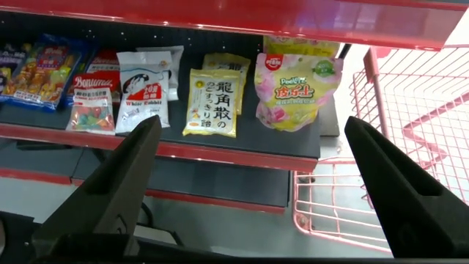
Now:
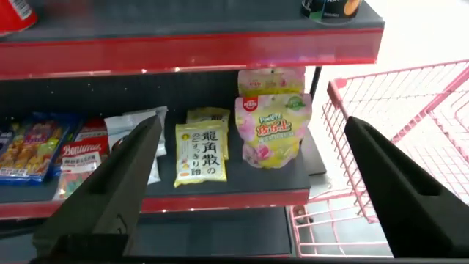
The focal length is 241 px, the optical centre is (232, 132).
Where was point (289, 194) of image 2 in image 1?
[296, 160]
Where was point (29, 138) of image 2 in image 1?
[42, 63]
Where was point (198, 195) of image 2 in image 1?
[206, 147]
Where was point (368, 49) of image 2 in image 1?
[437, 31]
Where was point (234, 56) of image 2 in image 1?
[262, 18]
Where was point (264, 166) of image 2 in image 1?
[276, 127]
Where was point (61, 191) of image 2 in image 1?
[74, 122]
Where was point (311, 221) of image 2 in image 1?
[313, 181]
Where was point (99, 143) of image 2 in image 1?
[110, 79]
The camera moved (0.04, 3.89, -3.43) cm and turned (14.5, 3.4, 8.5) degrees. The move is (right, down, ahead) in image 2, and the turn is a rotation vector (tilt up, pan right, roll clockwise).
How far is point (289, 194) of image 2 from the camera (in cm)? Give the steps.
Match in image 1: (296, 160)
Lens distortion: small
Corrected for the turn = (296, 160) rotated by (-14.5, -3.4, -8.5) degrees = (292, 214)
Parallax in y = 214 - 194 = 20 px
Pixels from centre = 214 - 132 = 82 px
Depth = (focal length × move down - pixels from centre × move ahead) / parallax = (241 × 3.89 - 82 × (-3.43)) / 20 = (937.49 - (-281.26)) / 20 = 1218.75 / 20 = 60.9 cm
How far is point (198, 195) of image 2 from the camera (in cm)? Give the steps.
Match in image 1: (206, 147)
Lens distortion: small
Corrected for the turn = (206, 147) rotated by (-14.5, -3.4, -8.5) degrees = (197, 216)
Parallax in y = 216 - 195 = 21 px
Pixels from centre = 216 - 132 = 84 px
Depth = (focal length × move down - pixels from centre × move ahead) / parallax = (241 × 3.89 - 84 × (-3.43)) / 21 = (937.49 - (-288.12)) / 21 = 1225.61 / 21 = 58.4 cm
